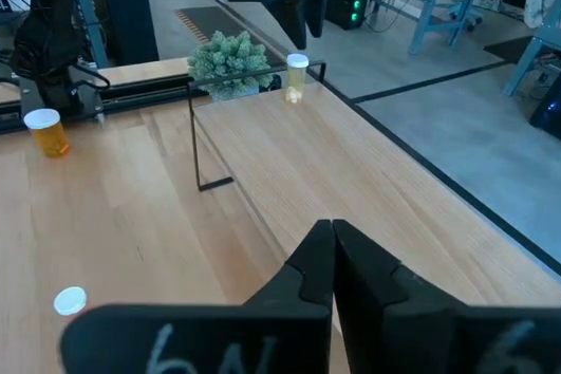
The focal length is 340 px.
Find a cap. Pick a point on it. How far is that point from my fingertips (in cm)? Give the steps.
Where the fingertips would meet: pixel (328, 240), depth ≈ 10.9 cm
Cap: pixel (70, 299), depth ≈ 33.0 cm
Ahead = object depth - fingertip depth = 33.0 - 10.9 = 22.1 cm
Right of the fingertips ≈ -23.3 cm
Down from the fingertips ≈ 9.7 cm
Straight-line distance = √(ahead² + right² + down²) = √(22.1² + (-23.3)² + 9.7²) = 33.5 cm
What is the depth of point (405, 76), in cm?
284.4
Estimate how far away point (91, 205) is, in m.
0.49
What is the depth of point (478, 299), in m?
0.28
